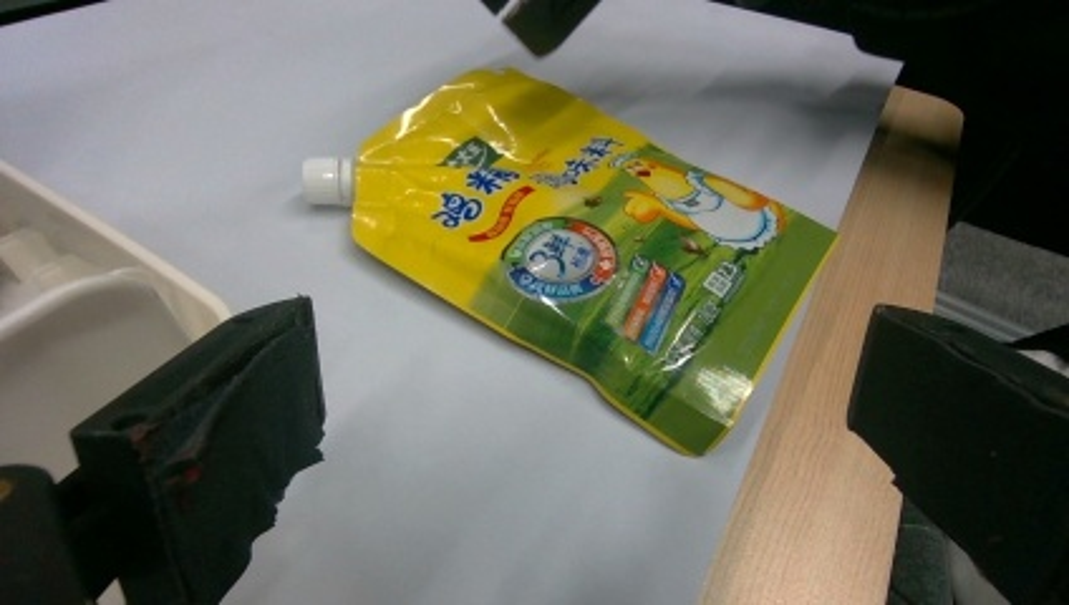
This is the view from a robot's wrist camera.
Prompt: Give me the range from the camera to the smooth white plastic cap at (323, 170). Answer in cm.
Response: Around 22.9 cm

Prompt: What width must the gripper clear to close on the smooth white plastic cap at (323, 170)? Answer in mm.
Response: Around 19 mm

